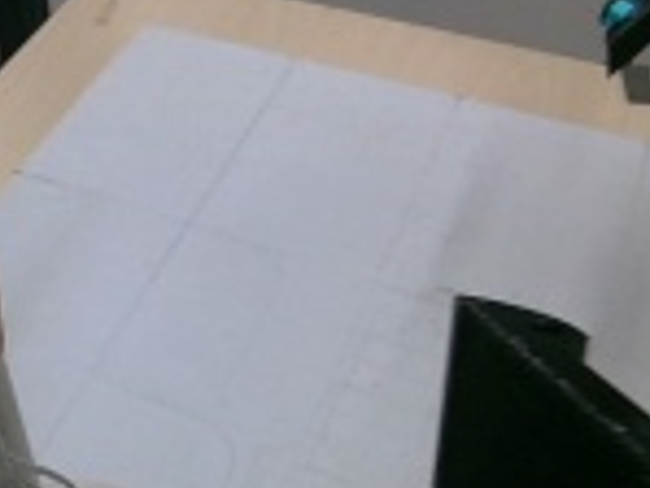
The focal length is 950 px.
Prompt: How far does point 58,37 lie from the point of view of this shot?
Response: 30 inches

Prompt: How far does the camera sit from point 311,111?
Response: 28 inches

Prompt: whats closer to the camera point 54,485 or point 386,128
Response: point 54,485

